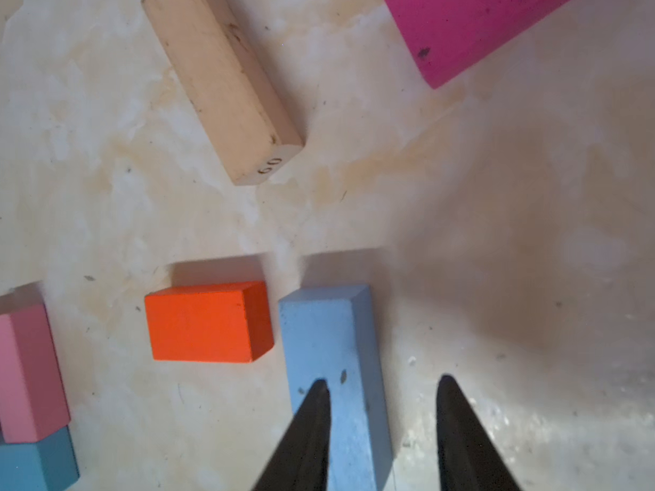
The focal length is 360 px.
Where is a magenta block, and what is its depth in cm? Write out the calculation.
Pixel: (26, 383)
Opposite edges: (10, 313), (39, 439)
Apparent size = sqrt((39 - 10)**2 + (439 - 313)**2) = 129 px
Physical size ~ 5.9 cm
Distance from the camera = focal length * physical size / apparent size = 360 * 5.9 / 129 = 16.5 cm
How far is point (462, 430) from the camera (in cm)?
7.4
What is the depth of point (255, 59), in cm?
12.8
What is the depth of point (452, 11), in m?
0.093
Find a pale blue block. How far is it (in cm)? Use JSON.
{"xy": [328, 334], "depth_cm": 11.2}
